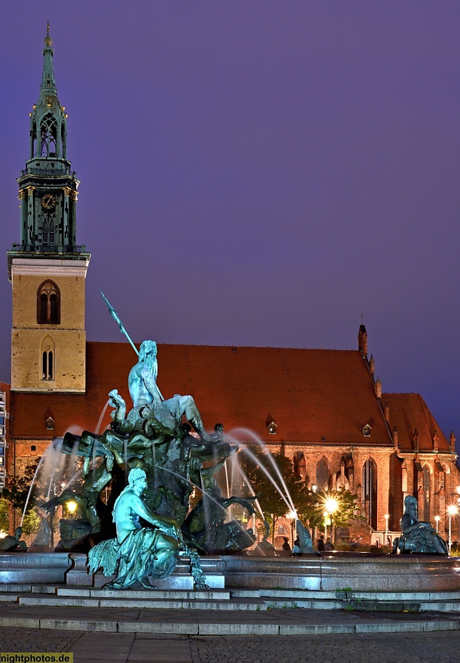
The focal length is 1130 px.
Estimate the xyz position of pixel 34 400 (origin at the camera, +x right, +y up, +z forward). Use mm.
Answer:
(-13234, -4681, 76125)

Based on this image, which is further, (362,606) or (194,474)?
(194,474)

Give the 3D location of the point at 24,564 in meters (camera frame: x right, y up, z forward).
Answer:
(-4.20, -4.76, 23.00)

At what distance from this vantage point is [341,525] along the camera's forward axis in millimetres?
73688

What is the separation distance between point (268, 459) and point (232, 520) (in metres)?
48.5

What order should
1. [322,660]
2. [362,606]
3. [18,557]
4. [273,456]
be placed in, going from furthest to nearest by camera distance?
[273,456], [18,557], [362,606], [322,660]

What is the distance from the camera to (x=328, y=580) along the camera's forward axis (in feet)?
68.9

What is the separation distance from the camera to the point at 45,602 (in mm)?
18500

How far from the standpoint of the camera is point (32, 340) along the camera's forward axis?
76.7 metres

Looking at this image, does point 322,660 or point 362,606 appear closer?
point 322,660

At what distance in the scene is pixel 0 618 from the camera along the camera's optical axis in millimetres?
16188

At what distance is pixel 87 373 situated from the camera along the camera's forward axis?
7938 centimetres

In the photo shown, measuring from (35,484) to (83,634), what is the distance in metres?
54.9

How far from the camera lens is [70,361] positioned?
77375 mm

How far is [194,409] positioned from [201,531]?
269cm

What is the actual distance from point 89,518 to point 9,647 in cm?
1001

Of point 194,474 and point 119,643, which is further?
point 194,474

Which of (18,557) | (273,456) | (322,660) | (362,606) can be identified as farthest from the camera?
(273,456)

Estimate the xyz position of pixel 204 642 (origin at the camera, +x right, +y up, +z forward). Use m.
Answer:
(-0.34, -4.16, 15.09)

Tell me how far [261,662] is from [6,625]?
172 inches

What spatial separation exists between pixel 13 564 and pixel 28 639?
27.7 ft

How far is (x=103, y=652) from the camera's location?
14.0 metres

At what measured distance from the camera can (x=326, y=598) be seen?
2011cm
